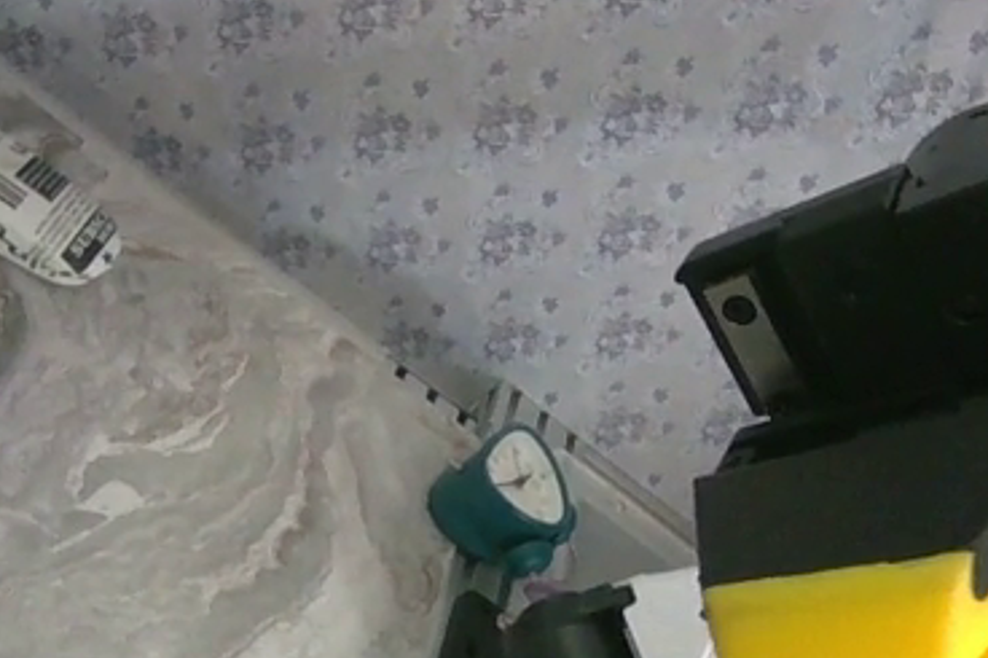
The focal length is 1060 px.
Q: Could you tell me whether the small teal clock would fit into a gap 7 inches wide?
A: Yes.
